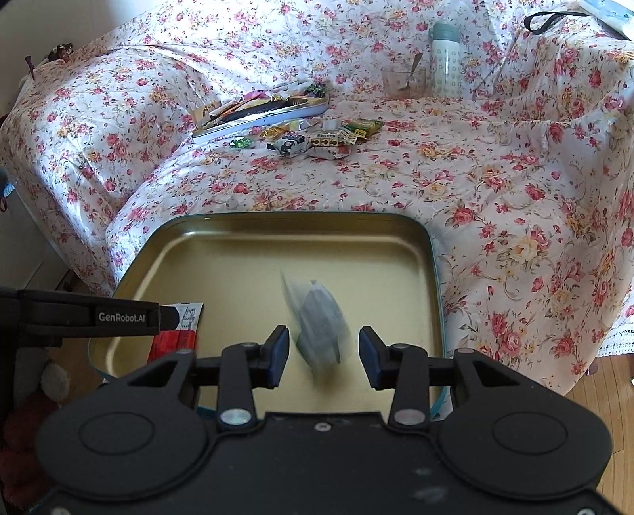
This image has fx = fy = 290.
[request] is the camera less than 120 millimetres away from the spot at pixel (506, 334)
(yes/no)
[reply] No
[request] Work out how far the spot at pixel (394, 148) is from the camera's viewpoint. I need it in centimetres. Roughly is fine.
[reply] 39
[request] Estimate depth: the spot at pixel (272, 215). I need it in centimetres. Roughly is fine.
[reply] 31
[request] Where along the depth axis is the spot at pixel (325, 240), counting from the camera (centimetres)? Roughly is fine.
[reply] 31
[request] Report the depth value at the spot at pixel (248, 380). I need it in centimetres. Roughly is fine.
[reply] 7
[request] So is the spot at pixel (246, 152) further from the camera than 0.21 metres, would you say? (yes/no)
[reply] Yes
